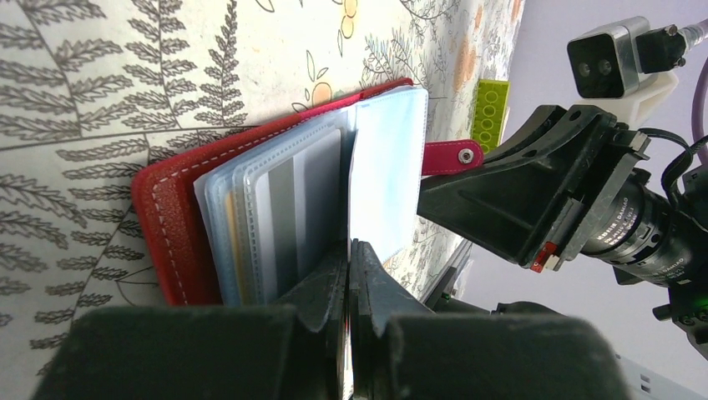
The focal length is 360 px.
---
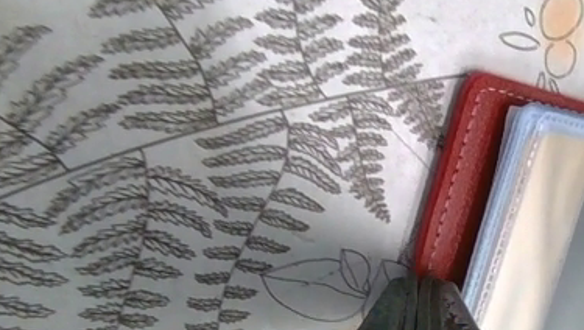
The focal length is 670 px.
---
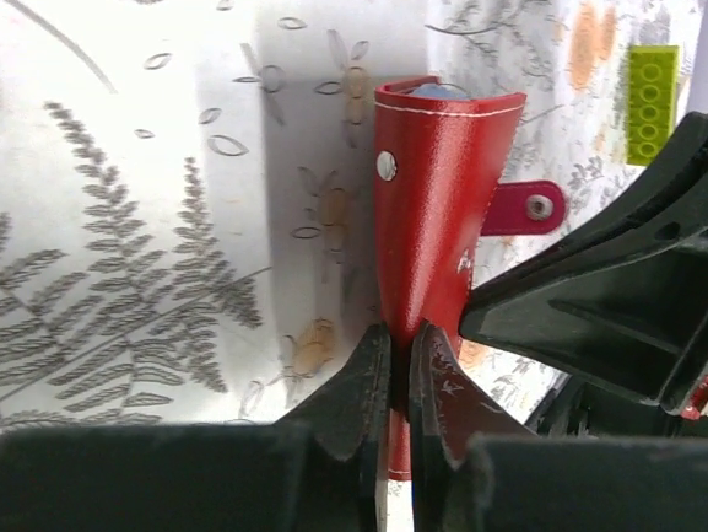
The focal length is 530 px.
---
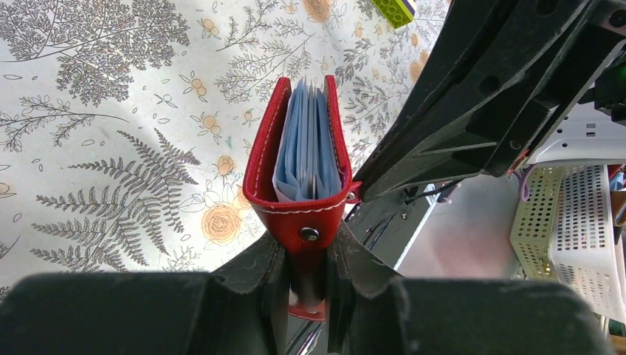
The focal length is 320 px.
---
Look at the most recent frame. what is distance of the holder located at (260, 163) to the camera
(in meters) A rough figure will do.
0.10
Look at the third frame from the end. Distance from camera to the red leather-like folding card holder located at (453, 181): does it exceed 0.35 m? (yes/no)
no
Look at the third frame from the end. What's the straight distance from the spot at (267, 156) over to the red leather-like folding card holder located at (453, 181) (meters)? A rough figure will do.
0.04
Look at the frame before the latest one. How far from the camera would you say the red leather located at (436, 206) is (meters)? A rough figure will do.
0.12
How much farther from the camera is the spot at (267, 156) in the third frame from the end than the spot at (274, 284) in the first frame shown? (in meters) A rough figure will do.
0.02
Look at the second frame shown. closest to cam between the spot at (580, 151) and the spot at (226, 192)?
spot at (226, 192)
